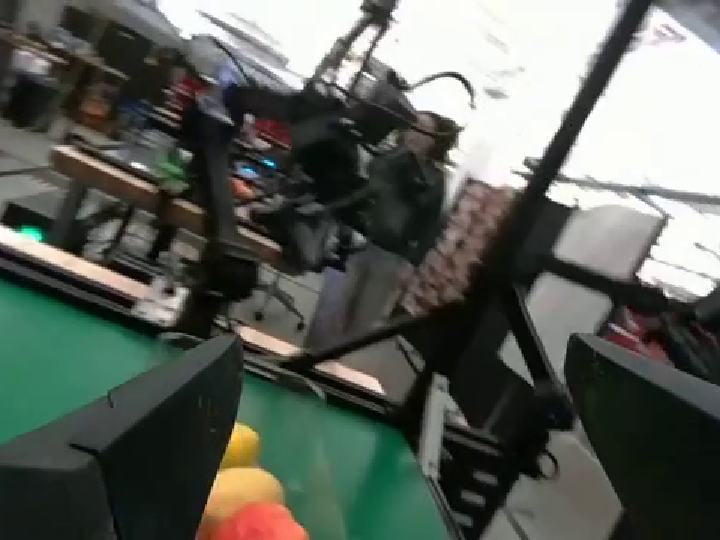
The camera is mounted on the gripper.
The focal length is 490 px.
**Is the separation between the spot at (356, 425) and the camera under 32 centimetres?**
no

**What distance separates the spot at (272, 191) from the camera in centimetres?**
53.1 centimetres

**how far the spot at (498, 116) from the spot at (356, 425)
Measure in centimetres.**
414.6 centimetres

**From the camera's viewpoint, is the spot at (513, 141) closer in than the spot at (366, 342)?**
no

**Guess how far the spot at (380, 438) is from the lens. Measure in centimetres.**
71.3 centimetres

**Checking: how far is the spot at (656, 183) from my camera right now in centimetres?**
382.5 centimetres

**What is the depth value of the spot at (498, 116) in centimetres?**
433.3 centimetres

